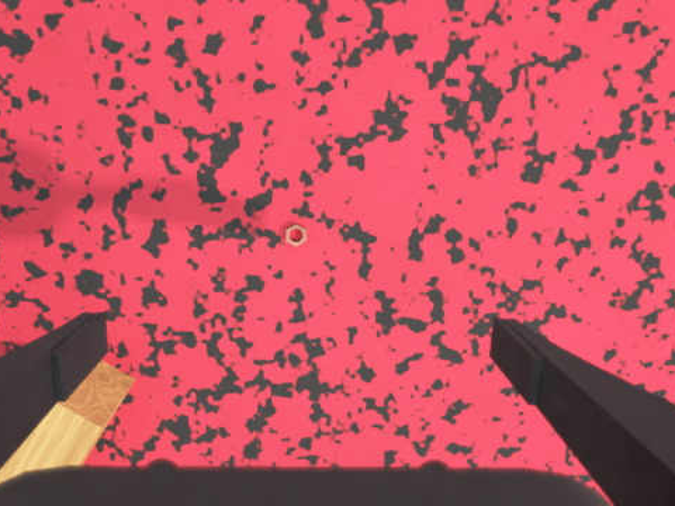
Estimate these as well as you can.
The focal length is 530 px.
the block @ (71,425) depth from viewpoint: 22.7 cm
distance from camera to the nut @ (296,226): 25.4 cm
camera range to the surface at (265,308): 26.8 cm
